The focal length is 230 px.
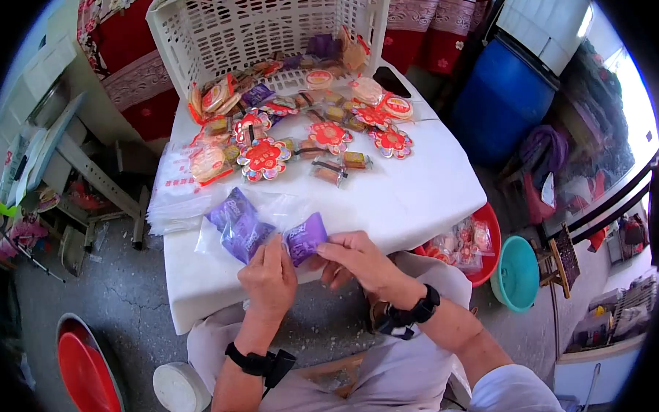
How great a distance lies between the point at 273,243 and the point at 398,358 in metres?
0.34

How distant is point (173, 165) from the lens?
1.340 feet

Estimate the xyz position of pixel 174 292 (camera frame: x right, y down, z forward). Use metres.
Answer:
(-0.279, 0.154, 0.314)

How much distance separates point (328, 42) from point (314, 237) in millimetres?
602

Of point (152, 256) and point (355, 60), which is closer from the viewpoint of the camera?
point (355, 60)

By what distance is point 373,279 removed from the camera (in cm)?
28.1

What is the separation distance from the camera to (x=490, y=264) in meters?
0.75

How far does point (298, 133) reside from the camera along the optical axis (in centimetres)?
45.6

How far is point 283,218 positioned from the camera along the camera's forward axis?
361mm

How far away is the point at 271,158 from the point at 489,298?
1077 millimetres

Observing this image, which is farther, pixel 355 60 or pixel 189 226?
pixel 355 60

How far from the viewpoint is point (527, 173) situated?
2.623 ft

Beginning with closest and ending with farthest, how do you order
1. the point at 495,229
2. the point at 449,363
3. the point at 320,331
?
the point at 449,363, the point at 320,331, the point at 495,229

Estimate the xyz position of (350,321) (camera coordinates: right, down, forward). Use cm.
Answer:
(8.0, 41.7, 73.8)

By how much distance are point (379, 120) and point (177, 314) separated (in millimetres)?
575

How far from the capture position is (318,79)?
20.03 inches

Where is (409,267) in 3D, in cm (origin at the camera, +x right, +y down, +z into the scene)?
(19.4, 14.7, 51.0)

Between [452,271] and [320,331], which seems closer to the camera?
[452,271]

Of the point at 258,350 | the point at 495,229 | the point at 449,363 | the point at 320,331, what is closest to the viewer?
the point at 258,350

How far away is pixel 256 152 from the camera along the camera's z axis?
401mm

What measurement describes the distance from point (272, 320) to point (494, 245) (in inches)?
37.13

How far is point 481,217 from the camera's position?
0.86 m

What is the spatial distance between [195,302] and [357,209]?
1.104 feet
